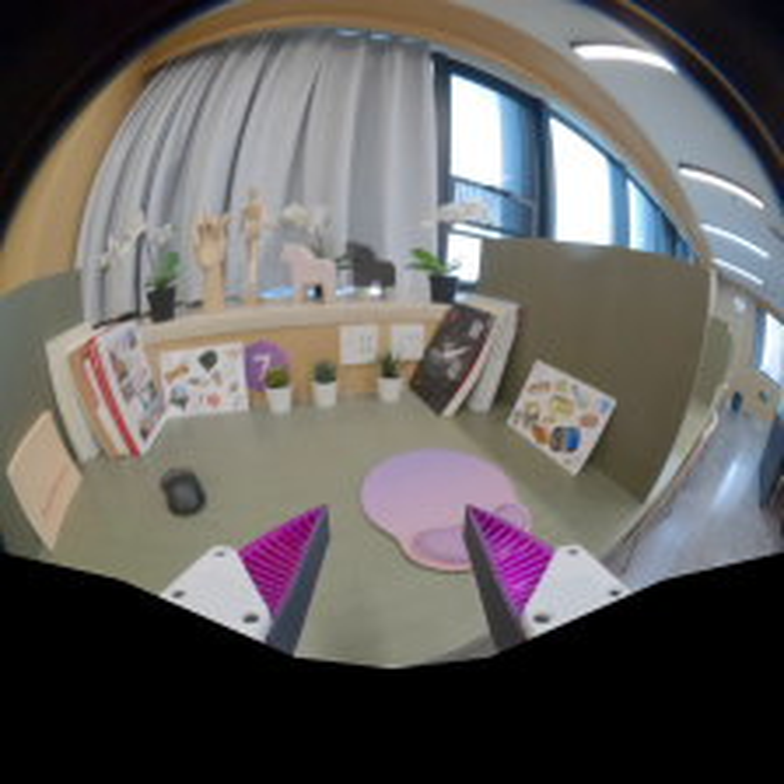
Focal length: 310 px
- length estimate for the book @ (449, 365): 238 millimeters
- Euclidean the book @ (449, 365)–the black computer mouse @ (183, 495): 579 millimeters
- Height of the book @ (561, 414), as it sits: 130 millimeters
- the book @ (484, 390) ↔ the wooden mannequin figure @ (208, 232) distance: 736 millimeters
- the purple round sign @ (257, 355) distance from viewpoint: 632 millimeters
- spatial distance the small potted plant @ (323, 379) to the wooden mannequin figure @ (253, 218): 482 millimeters
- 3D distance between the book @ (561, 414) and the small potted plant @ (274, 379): 583 millimeters
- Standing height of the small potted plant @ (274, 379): 89 millimeters
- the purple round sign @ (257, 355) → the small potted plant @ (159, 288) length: 311 millimeters
